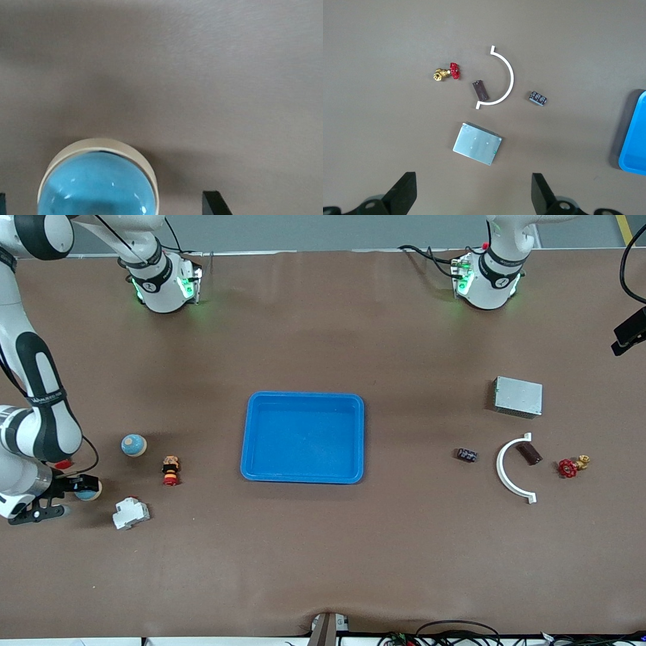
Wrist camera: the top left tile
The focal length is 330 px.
(1) how far the blue bell @ 97,204 from gripper fingers
Solution: 20 mm.
